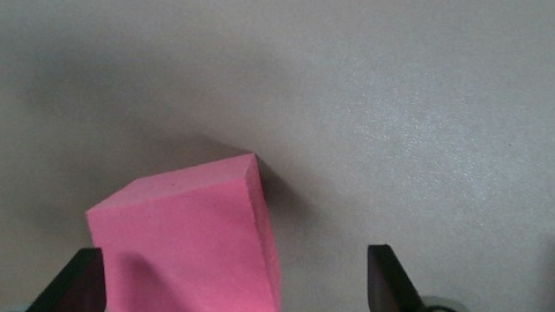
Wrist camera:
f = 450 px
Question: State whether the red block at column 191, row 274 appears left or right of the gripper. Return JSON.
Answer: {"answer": "left"}

